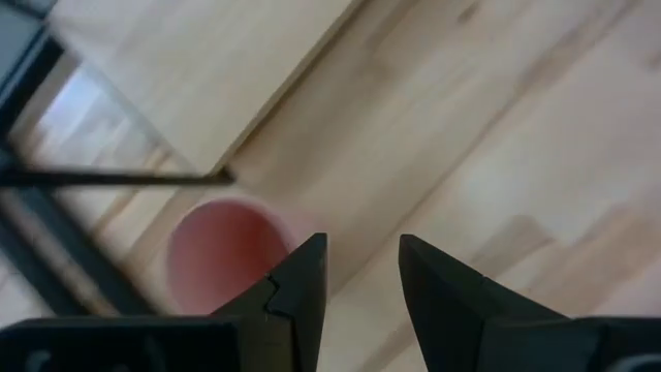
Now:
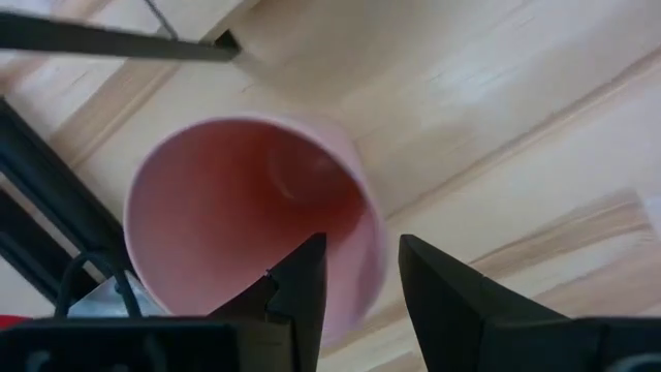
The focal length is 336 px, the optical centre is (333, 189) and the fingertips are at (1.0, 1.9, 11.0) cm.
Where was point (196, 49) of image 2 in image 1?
[203, 178]
